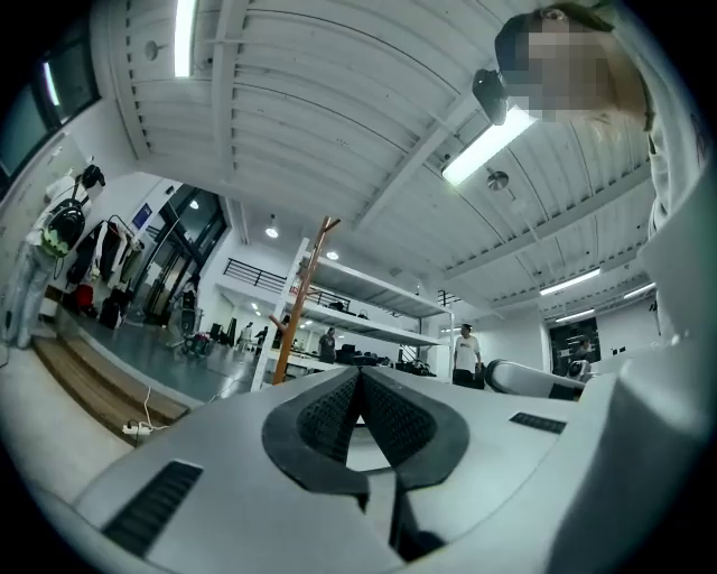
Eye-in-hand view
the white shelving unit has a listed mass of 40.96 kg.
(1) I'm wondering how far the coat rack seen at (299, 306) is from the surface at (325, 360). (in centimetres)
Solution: Roughly 81 centimeters.
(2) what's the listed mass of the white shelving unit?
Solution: the white shelving unit is listed at 40.96 kg.
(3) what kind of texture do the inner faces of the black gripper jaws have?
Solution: they're covered in a grid of small bumps or dimples.
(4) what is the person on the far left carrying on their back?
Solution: a dark backpack
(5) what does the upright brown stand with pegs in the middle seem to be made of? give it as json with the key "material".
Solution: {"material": "wood"}
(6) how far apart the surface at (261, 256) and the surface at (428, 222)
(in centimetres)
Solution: Roughly 659 centimeters in a straight line.
